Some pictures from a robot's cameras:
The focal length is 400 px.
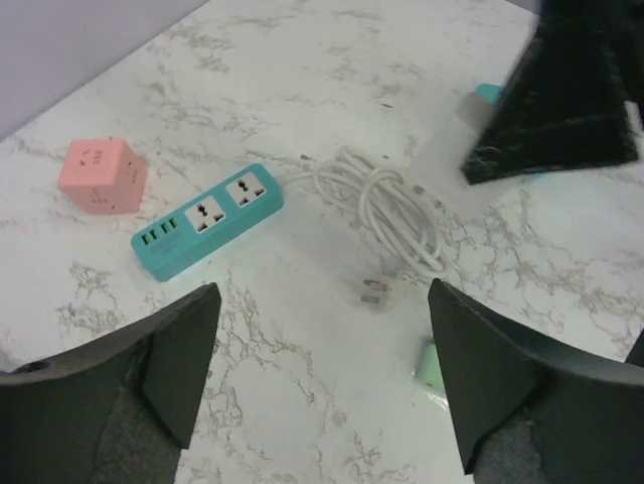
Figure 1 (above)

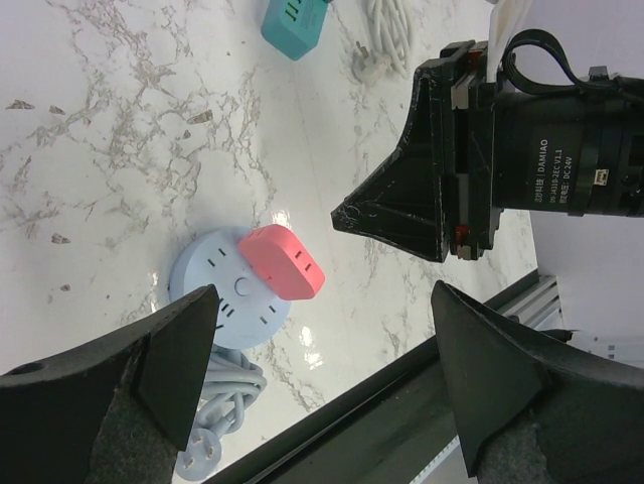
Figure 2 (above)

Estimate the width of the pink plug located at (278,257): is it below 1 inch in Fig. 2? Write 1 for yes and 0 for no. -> 0
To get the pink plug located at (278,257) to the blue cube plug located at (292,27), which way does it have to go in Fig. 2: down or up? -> Up.
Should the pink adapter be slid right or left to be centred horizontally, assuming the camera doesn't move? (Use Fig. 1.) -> Right.
